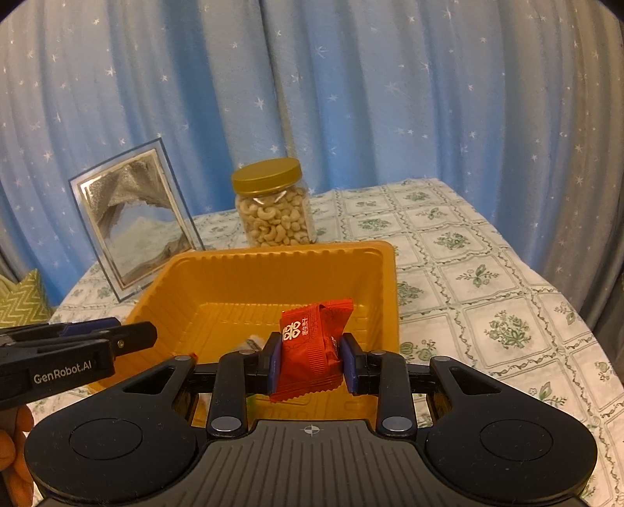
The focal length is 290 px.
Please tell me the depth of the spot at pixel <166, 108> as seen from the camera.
55.3 centimetres
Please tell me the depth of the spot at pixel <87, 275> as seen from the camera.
52.0 centimetres
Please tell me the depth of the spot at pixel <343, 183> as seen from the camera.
68.6 centimetres
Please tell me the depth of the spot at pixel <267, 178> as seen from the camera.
34.0 centimetres
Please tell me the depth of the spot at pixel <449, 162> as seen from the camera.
65.4 centimetres
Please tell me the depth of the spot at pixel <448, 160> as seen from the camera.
64.9 centimetres
